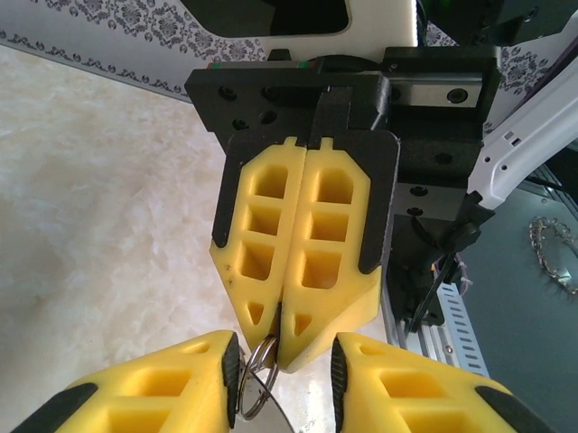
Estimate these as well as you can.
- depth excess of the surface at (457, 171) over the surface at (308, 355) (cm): 3
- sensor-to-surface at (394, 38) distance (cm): 11
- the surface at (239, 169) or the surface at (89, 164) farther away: surface at (89, 164)
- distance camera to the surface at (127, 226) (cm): 39
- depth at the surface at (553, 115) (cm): 34
